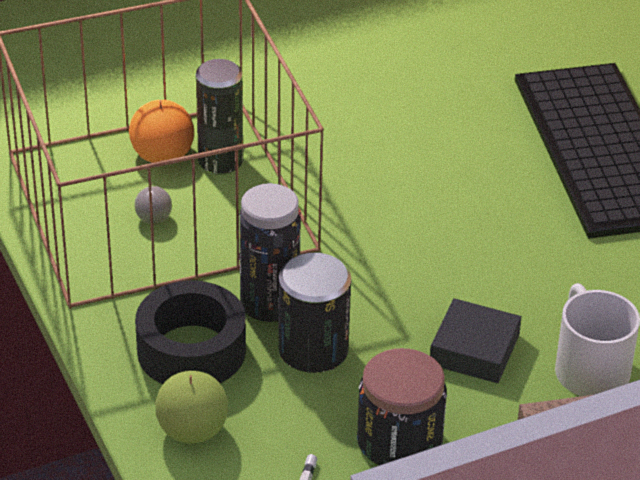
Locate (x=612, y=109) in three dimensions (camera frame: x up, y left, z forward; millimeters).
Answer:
(157, -352, 2411)

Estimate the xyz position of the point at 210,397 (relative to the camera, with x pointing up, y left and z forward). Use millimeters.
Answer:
(-156, 108, 1977)

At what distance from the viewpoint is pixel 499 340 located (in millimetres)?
2091

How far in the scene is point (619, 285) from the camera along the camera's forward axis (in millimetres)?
2201

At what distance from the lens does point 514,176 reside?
7.675 ft

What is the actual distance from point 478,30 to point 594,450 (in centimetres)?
129.3

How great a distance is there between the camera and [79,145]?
2368 mm

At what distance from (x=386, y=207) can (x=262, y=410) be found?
1.148ft

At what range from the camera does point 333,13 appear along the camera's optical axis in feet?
8.465

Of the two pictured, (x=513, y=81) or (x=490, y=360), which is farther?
(x=513, y=81)

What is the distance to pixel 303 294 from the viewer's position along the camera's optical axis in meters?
2.020

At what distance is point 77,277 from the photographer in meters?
2.195

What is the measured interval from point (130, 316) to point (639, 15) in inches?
33.21

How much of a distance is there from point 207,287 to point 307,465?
0.244 meters

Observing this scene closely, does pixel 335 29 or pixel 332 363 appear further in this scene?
pixel 335 29

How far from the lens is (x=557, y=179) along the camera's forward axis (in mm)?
2337

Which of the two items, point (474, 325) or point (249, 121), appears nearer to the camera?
point (474, 325)
